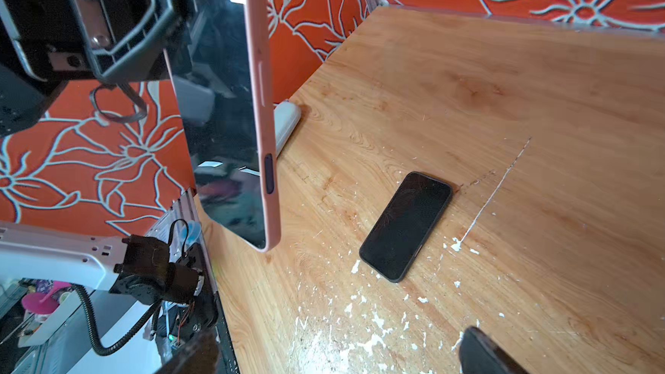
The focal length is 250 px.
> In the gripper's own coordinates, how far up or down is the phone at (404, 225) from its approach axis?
10.8 cm down
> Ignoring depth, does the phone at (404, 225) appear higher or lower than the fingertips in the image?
higher
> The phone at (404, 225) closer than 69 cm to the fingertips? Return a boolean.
true
